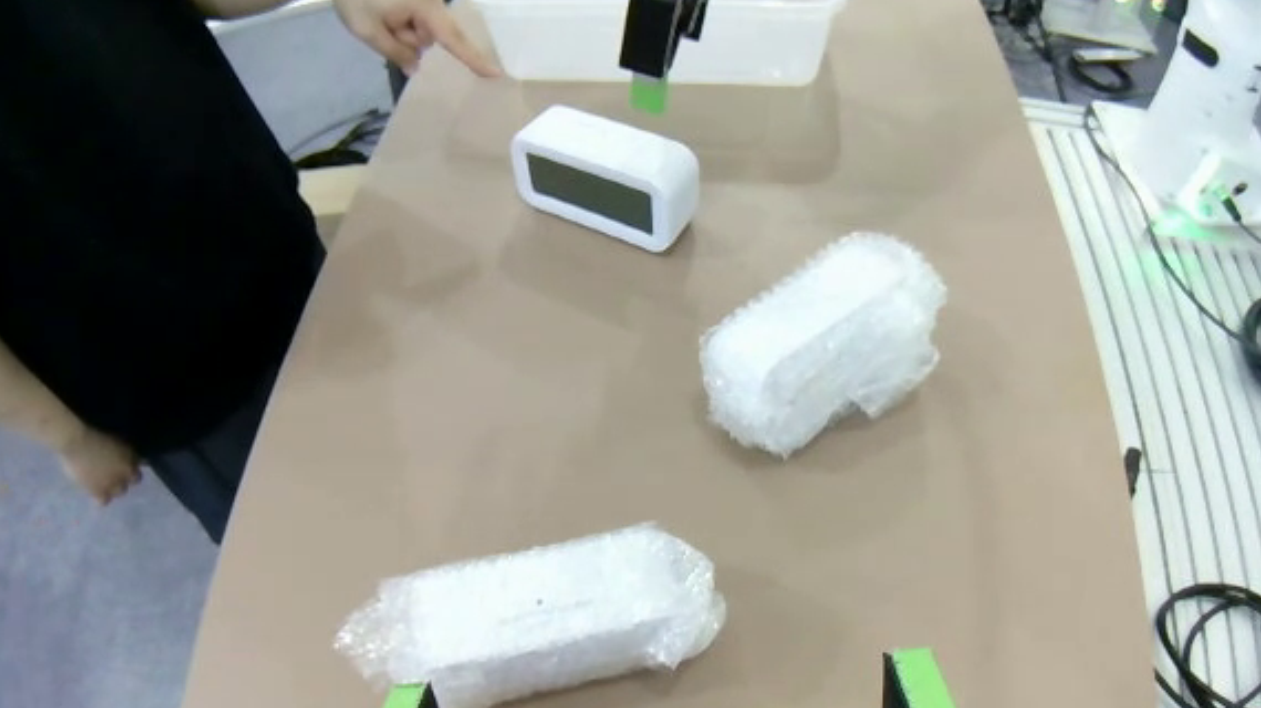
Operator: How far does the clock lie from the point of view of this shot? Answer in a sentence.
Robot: Relative to the camera, the clock sits at a depth of 540 millimeters.
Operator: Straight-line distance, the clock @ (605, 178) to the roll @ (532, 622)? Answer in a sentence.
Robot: The segment joining the clock and the roll has a length of 324 millimeters.
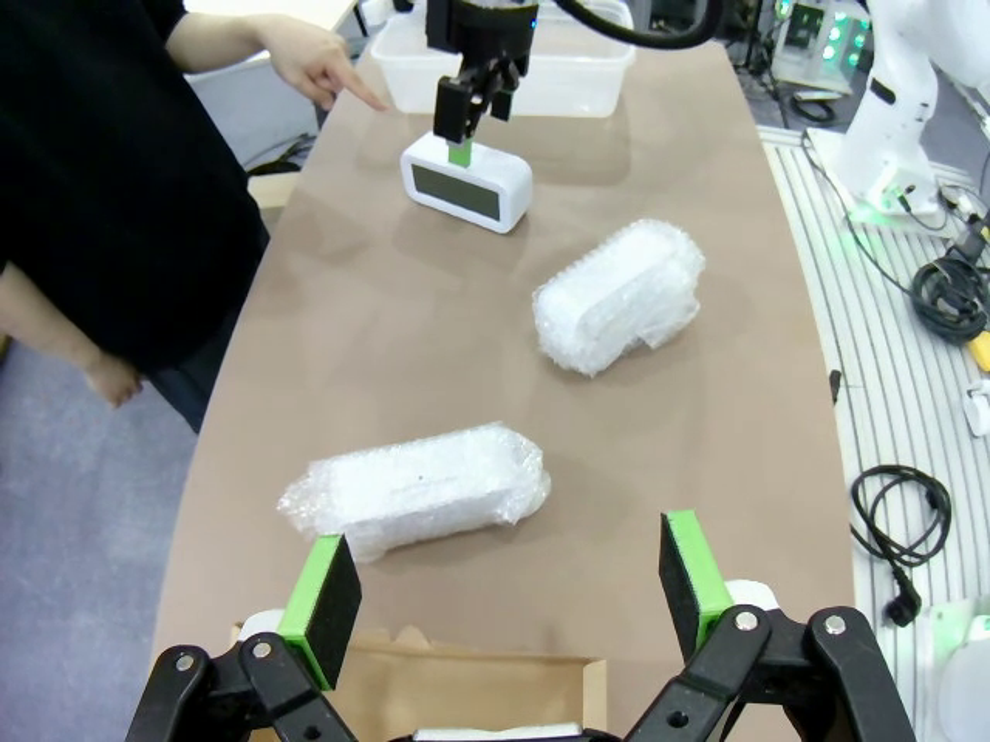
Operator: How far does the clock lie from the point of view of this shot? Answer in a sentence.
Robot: Relative to the camera, the clock sits at a depth of 538 millimeters.
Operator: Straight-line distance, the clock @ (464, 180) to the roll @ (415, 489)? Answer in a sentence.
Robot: The segment joining the clock and the roll has a length of 321 millimeters.
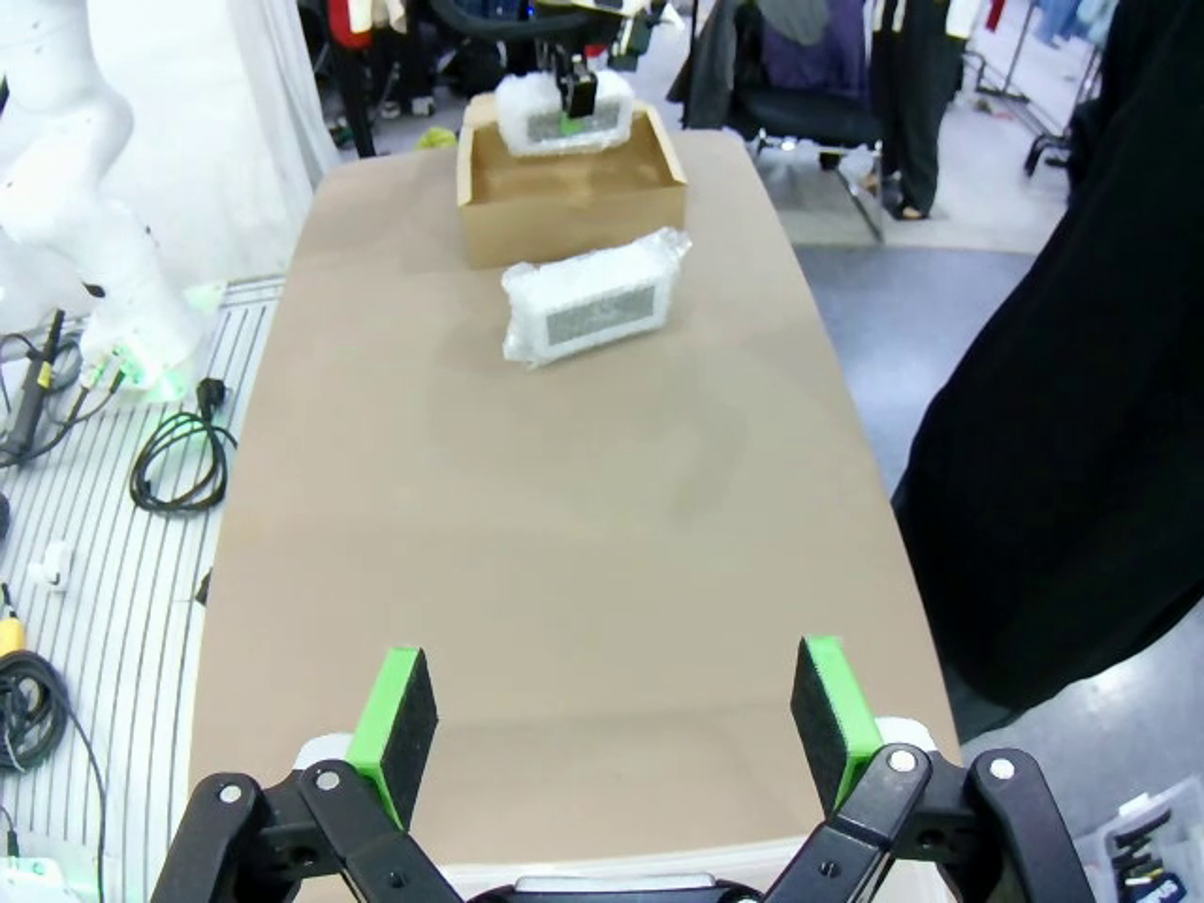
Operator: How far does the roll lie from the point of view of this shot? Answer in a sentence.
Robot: Relative to the camera, the roll sits at a depth of 604 millimeters.
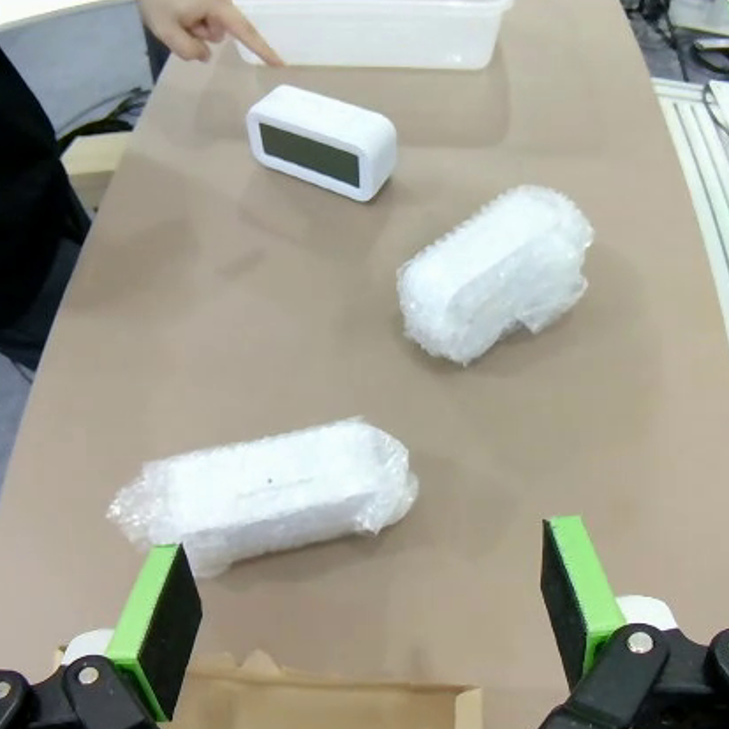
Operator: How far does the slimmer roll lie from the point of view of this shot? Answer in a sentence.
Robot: Relative to the camera, the slimmer roll sits at a depth of 371 millimeters.
